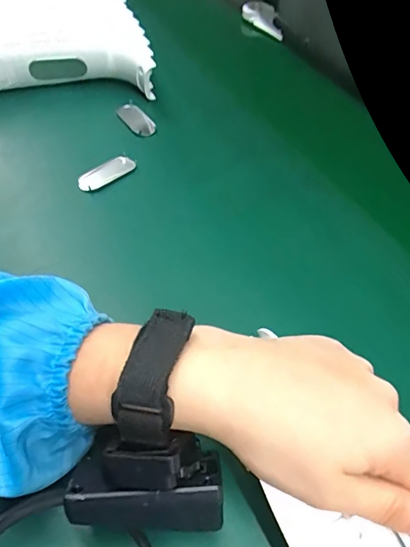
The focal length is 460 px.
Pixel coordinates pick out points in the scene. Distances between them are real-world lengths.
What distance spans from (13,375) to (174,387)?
0.071 metres

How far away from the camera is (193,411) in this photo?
19.0 centimetres

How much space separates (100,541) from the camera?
9.22 inches

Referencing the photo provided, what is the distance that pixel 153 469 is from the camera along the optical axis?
0.192m

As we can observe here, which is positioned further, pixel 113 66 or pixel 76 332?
pixel 113 66

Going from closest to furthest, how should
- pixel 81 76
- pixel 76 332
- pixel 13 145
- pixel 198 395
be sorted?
pixel 198 395 < pixel 76 332 < pixel 13 145 < pixel 81 76

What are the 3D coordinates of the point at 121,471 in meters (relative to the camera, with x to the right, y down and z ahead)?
(-0.036, 0.086, 0.195)

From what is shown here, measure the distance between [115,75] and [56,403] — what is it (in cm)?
41.7

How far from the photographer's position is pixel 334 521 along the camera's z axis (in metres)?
0.222

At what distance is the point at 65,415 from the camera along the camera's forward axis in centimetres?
20.6

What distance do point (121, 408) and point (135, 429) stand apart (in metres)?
0.012

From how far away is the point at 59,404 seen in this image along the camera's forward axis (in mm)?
203

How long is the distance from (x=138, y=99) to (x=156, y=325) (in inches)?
14.76

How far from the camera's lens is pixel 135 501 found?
7.69 inches

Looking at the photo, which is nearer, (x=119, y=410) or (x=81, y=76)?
(x=119, y=410)

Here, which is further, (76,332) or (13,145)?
(13,145)

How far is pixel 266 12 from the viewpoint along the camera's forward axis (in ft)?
2.191

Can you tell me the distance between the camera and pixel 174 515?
0.203 metres

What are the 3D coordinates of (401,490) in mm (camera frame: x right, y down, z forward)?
(86, 95, 196)

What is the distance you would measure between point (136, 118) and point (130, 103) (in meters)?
0.027

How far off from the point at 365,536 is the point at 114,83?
1.602 feet

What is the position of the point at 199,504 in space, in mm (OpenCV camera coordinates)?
(-3, 103, 199)

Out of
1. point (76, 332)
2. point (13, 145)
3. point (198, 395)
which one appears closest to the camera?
point (198, 395)
